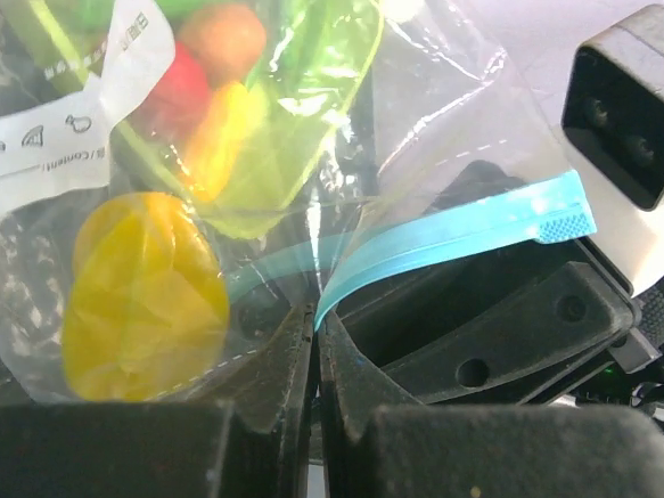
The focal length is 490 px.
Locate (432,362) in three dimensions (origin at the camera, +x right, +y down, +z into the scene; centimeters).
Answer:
(3.0, 3.4, 14.8)

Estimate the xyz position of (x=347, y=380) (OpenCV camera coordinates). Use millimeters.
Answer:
(3, 24, 88)

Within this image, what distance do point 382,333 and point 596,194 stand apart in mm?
82

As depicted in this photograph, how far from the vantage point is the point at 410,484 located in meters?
0.030

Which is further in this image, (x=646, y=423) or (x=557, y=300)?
(x=557, y=300)

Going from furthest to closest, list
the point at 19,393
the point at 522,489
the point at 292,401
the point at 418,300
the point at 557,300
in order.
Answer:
the point at 19,393 → the point at 418,300 → the point at 557,300 → the point at 292,401 → the point at 522,489

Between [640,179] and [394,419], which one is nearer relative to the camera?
[394,419]

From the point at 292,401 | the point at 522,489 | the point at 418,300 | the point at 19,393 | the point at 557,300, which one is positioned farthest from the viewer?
the point at 19,393

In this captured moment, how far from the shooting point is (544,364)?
0.138 meters

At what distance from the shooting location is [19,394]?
330 millimetres

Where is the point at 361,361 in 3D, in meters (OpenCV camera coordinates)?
(0.006, 0.023, 0.098)

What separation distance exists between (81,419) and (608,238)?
0.520 feet

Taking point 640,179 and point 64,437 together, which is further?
point 640,179

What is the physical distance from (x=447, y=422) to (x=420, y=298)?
0.140 m

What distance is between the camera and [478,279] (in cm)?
16.5

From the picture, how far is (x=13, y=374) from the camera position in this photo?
311mm

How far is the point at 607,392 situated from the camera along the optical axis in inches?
10.41

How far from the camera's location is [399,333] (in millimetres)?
173

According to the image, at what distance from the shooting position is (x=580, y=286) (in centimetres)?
13.9

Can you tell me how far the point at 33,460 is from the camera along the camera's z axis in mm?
30

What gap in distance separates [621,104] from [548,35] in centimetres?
56.2

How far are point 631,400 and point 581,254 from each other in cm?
15.8

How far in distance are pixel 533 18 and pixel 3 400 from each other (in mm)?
682
